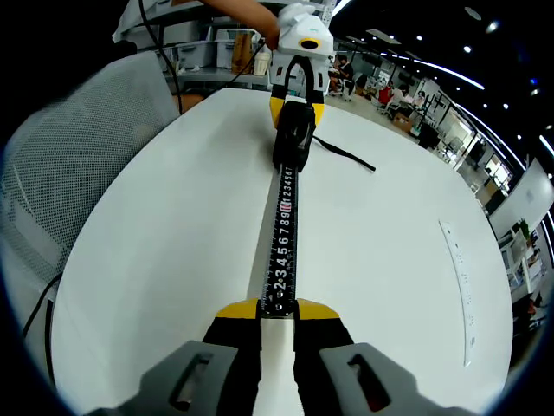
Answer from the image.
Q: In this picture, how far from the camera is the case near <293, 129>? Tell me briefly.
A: About 7.9 inches from the camera.
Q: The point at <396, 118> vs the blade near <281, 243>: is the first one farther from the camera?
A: Yes
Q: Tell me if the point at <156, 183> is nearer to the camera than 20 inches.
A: Yes
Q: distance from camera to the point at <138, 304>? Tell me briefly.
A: Estimated at 4.2 inches.
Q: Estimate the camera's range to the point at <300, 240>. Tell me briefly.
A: The depth is 7.2 inches.
